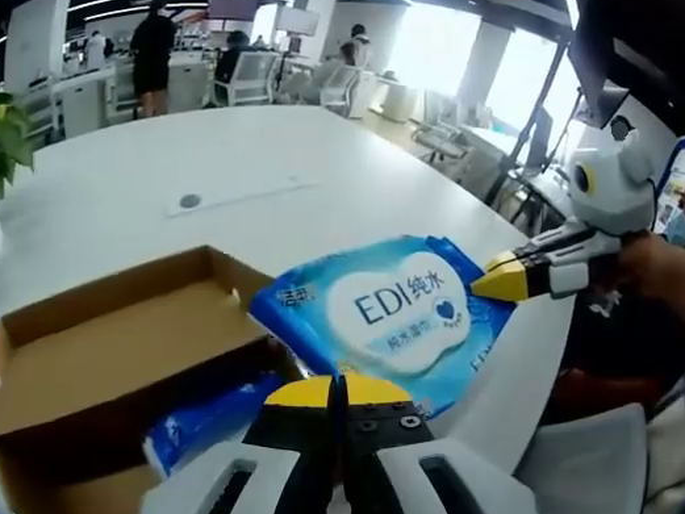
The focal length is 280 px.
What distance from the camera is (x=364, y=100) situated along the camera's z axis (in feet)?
12.221

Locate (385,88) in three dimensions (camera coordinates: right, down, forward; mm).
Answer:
(760, -2902, 4133)

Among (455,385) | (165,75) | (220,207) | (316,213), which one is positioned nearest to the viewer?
(455,385)

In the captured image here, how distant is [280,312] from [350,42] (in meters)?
3.231

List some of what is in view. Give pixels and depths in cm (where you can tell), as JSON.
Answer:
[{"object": "blue-and-white soft wipes pack", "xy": [397, 316], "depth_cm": 15.8}, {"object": "open brown cardboard shoe box", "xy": [79, 372]}]

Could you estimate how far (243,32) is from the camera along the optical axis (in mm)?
1902

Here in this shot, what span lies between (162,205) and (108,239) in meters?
0.115

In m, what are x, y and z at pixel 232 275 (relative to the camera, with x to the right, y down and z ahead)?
(-0.105, 0.018, 0.249)

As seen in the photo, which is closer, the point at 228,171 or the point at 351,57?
the point at 228,171

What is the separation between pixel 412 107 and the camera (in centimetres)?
426.1

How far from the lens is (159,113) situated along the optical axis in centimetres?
192.0

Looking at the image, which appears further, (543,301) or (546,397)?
(543,301)

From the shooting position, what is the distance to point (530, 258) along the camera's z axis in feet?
0.606

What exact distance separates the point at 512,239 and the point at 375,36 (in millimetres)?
5703

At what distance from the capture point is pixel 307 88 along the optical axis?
257.3 centimetres

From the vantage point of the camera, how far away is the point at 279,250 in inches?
15.14

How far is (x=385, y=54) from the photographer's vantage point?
4.267 m

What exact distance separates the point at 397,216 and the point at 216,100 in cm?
251.9
